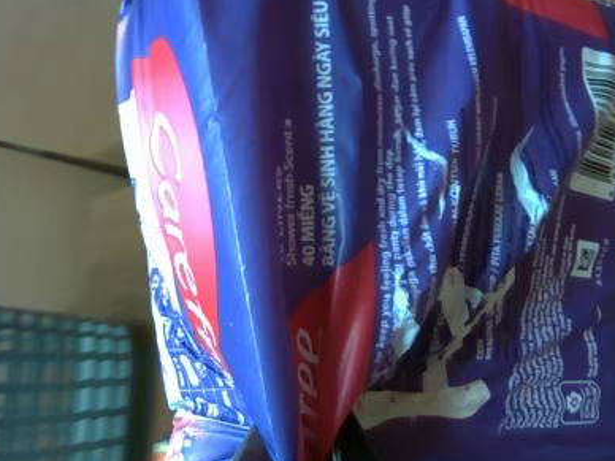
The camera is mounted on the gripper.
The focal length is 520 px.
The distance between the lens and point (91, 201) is 80 cm.
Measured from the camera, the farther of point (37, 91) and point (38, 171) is point (38, 171).
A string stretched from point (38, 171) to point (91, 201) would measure 9 cm.
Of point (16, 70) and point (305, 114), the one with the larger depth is point (16, 70).
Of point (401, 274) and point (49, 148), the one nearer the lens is point (401, 274).
